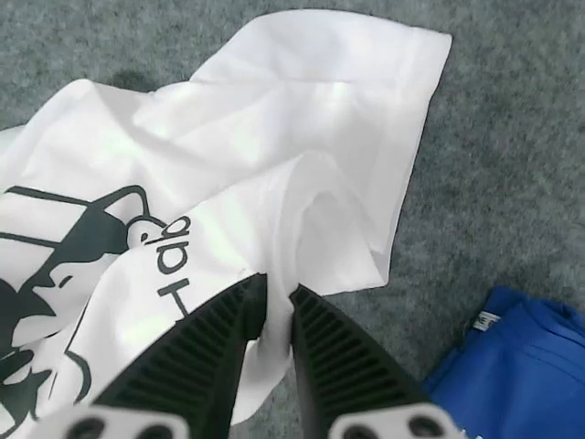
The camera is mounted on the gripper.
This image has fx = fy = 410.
Prompt: If you measured straight from the spot at pixel 82,412 to the spot at pixel 15,62 with a ruler, what would you get in mm? Digits only.
Response: 185

Prompt: If you stretched a string from the spot at pixel 164,104 straight to the spot at pixel 281,412, how long would it be in mm? Digits only.
Response: 172

Prompt: Would you say the spot at pixel 15,62 sits under 80 mm away from the camera?
Response: no

Prompt: Give me the depth of the spot at pixel 311,44. Give it in mm. Digits only.
Response: 199

Prompt: Looking at this photo, what's the depth of the spot at pixel 82,412 in mm? Digits only.
Response: 72

